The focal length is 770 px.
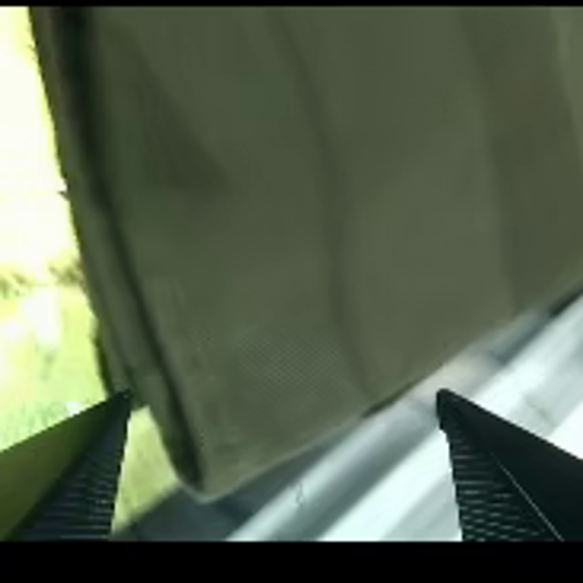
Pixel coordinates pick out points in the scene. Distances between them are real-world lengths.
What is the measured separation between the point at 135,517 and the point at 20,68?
14.2cm

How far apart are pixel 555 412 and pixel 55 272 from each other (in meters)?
0.280

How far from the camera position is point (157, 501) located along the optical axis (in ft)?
0.825

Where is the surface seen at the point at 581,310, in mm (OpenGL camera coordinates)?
(146, -10, -390)

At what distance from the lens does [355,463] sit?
1.014 ft

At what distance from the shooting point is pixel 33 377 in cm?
21.5

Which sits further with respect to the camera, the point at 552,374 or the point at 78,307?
the point at 552,374

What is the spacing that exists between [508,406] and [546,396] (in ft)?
0.106

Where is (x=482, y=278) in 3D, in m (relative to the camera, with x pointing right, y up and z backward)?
(0.082, 0.006, -0.334)

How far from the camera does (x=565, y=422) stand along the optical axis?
1.326ft

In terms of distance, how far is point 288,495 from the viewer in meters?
0.289

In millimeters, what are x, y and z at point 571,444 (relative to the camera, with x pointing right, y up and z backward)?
(149, -81, -412)

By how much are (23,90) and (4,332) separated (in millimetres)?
65

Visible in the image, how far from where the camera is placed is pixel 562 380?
39.3cm

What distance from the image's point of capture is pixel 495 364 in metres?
0.355

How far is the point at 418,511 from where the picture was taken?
34.1 centimetres

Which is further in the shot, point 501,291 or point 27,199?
point 501,291

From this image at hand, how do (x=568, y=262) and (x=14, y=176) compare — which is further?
(x=568, y=262)

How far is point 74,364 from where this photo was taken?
8.73 inches

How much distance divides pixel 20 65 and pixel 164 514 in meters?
0.148
